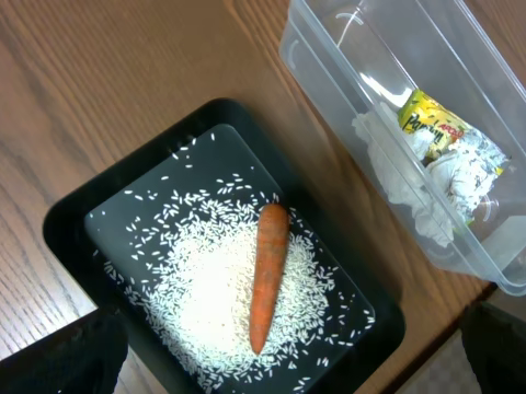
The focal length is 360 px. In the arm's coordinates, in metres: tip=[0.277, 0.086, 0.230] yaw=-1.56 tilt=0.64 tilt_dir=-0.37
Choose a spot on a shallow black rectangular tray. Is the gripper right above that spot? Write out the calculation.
Shallow black rectangular tray: at (341, 378)
Spot straight below the gripper: (220, 266)
Error right in the image ~ 0.113 m
Error up in the image ~ -0.102 m
Image right, in the arm's axes = (cos(yaw), sin(yaw)) = (cos(-1.56), sin(-1.56)) = (0.011, -1.000)
Image up, in the arm's axes = (-sin(yaw), cos(yaw)) = (1.000, 0.011)
Move = error right * image right + error up * image up = 0.113 * (0.011, -1.000) + (-0.102) * (1.000, 0.011) = (-0.101, -0.114) m
New position = tip + move = (0.277, 0.086) + (-0.101, -0.114) = (0.176, -0.028) m
Distance to move = sqrt((-0.101)**2 + (-0.114)**2) = 0.152 m
Lined up (within 0.02 m)? 0.152 >= 0.02, so no
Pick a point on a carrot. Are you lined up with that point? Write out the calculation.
Carrot: at (273, 223)
Spot straight below the gripper: (220, 266)
Error right in the image ~ 0.042 m
Error up in the image ~ 0.039 m
Image right, in the arm's axes = (cos(yaw), sin(yaw)) = (cos(-1.56), sin(-1.56)) = (0.011, -1.000)
Image up, in the arm's axes = (-sin(yaw), cos(yaw)) = (1.000, 0.011)
Move = error right * image right + error up * image up = 0.042 * (0.011, -1.000) + 0.039 * (1.000, 0.011) = (0.039, -0.042) m
New position = tip + move = (0.277, 0.086) + (0.039, -0.042) = (0.316, 0.044) m
Distance to move = sqrt(0.039**2 + (-0.042)**2) = 0.057 m
Lined up (within 0.02 m)? 0.057 >= 0.02, so no
